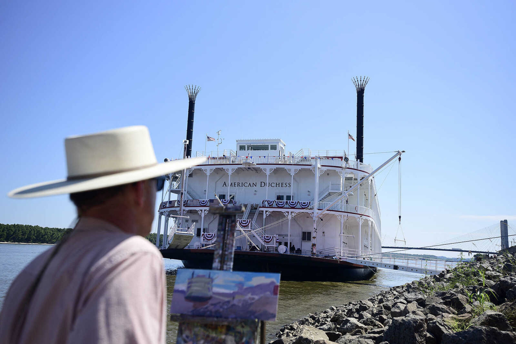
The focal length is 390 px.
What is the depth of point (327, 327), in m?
7.95
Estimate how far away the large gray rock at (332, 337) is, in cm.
714.5
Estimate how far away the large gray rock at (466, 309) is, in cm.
693.8
